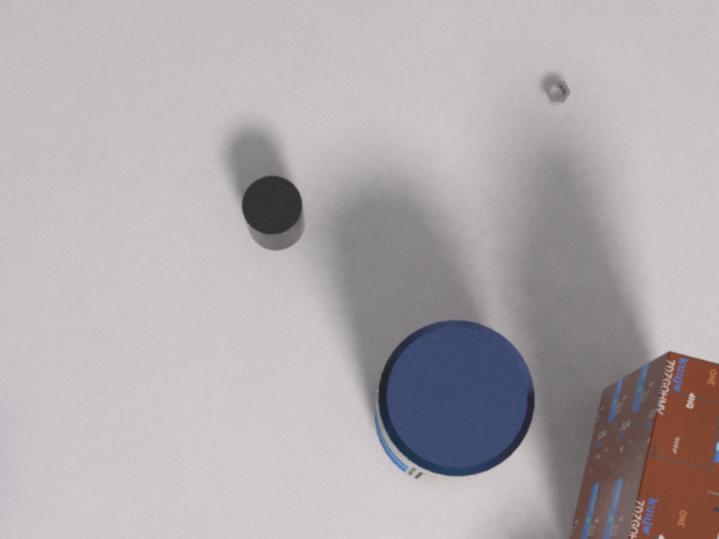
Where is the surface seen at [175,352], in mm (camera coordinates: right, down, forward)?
(-101, 46, 757)

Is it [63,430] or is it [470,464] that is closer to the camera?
[470,464]

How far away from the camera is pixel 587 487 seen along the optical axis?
2.365 ft

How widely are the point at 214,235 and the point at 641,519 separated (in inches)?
11.89

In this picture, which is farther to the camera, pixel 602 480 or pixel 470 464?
pixel 602 480

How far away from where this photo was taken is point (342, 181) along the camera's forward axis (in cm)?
77.5

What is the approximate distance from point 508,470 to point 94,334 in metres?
0.239

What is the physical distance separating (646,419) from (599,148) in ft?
0.721

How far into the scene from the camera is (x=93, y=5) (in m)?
0.795

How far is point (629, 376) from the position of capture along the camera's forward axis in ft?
2.226

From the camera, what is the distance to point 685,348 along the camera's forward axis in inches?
29.85

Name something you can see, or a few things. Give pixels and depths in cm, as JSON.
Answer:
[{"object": "cylinder", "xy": [273, 212], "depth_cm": 72.9}, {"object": "nut", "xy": [561, 86], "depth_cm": 78.2}]

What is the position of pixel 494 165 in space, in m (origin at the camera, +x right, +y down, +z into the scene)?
(0.077, -0.059, 0.778)

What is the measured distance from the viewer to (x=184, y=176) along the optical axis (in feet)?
2.545

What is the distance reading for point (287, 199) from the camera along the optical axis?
0.731m

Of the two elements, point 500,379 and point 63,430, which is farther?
point 63,430

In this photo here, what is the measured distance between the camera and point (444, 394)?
643mm

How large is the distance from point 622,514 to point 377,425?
0.145 metres
